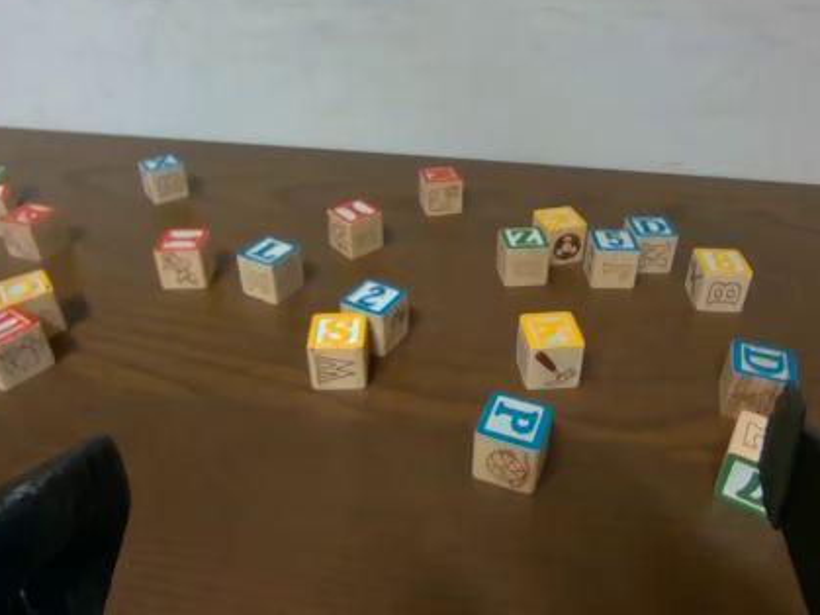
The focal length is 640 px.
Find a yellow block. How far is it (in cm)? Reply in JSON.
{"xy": [552, 331], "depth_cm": 34.3}
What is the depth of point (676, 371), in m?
0.364
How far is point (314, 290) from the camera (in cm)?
42.6
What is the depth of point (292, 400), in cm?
33.9
